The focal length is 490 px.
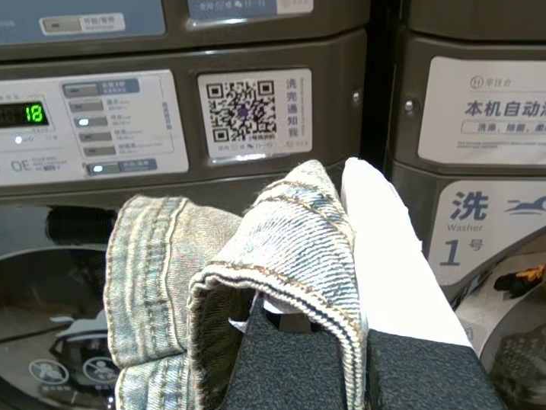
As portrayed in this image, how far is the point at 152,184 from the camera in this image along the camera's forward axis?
0.486 meters

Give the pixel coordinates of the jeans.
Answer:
[228, 280]

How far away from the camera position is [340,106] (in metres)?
0.456

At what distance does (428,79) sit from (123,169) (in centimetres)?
28.9

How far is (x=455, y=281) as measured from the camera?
55.8 cm

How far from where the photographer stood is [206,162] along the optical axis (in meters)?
0.477

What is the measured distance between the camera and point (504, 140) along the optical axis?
0.444 m

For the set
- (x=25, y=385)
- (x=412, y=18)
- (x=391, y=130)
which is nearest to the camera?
(x=412, y=18)

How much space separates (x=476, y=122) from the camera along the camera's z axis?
0.434 m

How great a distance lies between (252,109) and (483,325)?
40.1 cm

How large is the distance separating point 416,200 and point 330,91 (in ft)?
0.491

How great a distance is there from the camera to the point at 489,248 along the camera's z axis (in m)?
0.525

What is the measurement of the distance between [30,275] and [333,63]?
412mm

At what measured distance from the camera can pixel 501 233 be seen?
1.677 ft

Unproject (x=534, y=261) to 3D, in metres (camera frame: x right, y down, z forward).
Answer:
(0.290, 0.062, 0.539)

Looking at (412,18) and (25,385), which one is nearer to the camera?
(412,18)

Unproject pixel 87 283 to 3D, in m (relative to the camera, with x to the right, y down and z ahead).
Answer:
(-0.216, 0.091, 0.589)

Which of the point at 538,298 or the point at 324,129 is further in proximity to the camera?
the point at 538,298
